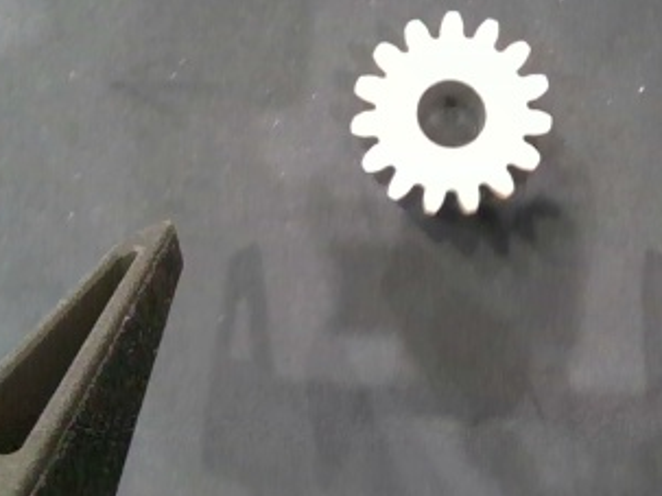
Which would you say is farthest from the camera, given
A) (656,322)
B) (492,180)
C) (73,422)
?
(656,322)

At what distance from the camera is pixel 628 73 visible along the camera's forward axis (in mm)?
170

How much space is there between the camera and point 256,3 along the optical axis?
7.02 inches

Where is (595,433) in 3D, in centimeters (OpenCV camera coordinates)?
(6.7, 4.7, 17.2)

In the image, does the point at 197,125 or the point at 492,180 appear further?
the point at 197,125

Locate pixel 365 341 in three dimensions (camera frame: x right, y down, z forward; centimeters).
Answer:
(0.9, 2.4, 17.8)

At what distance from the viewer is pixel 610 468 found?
17.2 cm

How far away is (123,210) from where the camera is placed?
7.20 inches

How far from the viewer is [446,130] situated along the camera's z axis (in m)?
0.156

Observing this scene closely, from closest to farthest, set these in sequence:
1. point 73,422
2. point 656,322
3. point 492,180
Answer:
point 73,422 → point 492,180 → point 656,322

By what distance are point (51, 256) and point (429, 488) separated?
11.2 cm

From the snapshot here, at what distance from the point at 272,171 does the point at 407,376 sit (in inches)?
2.42

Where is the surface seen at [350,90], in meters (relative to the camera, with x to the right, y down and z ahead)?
(0.005, -0.039, 0.176)

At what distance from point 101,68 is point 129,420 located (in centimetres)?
10.8

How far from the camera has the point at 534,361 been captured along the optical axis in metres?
0.173

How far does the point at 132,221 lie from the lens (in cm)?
18.3

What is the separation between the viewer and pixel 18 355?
0.095 m

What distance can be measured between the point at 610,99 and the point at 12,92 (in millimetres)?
149

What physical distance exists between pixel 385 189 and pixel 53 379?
0.100 m

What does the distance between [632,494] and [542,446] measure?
26 mm

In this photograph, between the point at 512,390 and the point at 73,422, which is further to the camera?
the point at 512,390

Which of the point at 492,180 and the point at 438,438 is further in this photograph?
the point at 438,438

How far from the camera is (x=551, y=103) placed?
17.1cm
